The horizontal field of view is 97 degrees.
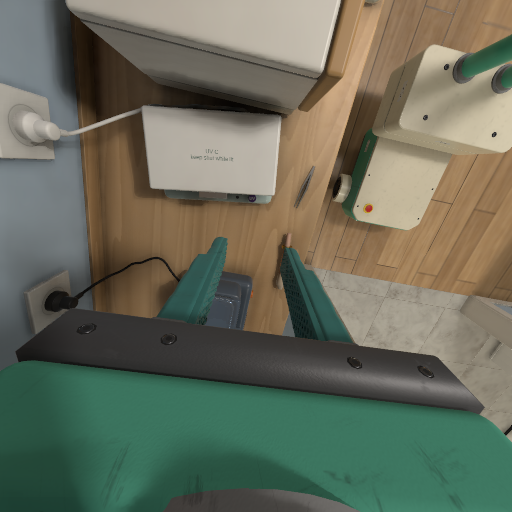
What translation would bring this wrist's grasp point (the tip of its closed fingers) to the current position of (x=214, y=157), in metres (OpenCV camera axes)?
(-0.068, -0.162, 0.168)

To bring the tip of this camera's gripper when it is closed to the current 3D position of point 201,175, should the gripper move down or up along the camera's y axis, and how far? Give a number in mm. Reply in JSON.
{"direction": "up", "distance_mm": 136}

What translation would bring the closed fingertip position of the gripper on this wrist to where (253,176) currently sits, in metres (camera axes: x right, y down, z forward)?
(-0.003, -0.135, 0.179)

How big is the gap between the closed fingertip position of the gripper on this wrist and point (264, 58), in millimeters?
196

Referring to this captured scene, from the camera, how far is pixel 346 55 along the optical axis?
0.223m

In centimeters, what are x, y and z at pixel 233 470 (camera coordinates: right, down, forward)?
(-0.4, 3.9, 4.1)

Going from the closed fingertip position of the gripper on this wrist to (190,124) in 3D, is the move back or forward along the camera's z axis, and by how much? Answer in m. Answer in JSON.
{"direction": "forward", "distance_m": 0.150}

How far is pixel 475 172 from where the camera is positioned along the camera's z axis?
1244 mm

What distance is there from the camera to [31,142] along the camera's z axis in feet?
1.031

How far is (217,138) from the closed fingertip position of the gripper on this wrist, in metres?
0.253

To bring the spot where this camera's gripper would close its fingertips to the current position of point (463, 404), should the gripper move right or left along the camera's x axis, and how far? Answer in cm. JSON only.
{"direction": "right", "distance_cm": 6.0}

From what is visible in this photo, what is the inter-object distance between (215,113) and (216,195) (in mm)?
125

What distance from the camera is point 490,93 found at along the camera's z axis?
2.484ft

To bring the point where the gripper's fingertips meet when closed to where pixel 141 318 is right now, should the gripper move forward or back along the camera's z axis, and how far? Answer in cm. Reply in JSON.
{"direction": "back", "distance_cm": 13.3}

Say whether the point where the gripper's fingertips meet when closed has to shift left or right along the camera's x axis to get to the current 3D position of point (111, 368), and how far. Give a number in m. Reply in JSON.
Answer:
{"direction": "left", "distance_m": 0.036}

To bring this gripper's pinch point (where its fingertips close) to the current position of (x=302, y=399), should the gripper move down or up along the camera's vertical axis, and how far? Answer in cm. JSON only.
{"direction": "down", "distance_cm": 3.7}

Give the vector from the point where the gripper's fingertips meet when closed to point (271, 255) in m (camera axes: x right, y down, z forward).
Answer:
(0.038, 0.000, 0.330)

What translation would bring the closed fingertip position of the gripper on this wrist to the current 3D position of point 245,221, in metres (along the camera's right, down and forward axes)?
(-0.022, -0.076, 0.299)

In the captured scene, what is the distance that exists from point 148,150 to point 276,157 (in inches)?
8.30

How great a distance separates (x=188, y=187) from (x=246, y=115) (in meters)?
0.149
